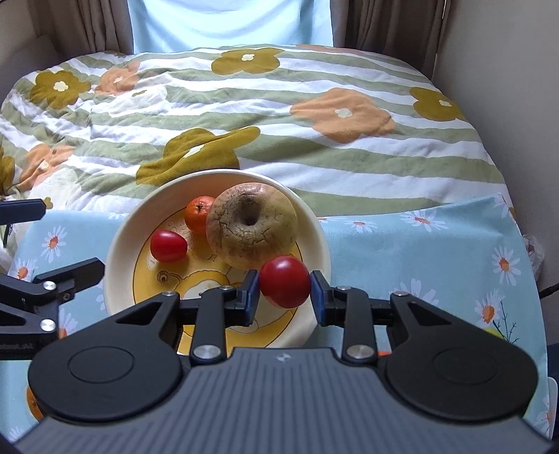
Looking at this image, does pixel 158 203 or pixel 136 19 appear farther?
pixel 136 19

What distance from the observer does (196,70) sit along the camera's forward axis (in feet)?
2.681

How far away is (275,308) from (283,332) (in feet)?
0.077

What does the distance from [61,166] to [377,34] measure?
1.432 m

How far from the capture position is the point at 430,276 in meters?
0.227

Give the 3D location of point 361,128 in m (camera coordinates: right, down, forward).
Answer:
(0.201, -0.222, 0.622)

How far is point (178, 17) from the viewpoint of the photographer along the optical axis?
102.1 cm

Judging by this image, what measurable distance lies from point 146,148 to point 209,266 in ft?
1.749

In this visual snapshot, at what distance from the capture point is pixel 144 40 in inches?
43.39

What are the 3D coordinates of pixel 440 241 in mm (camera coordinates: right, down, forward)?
(174, 29, 249)

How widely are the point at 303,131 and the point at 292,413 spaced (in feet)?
1.994

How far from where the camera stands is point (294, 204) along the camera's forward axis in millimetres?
231

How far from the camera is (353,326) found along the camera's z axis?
7.1cm

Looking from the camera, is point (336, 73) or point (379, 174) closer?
point (379, 174)

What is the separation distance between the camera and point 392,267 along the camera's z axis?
0.235m

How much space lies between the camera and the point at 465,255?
238mm
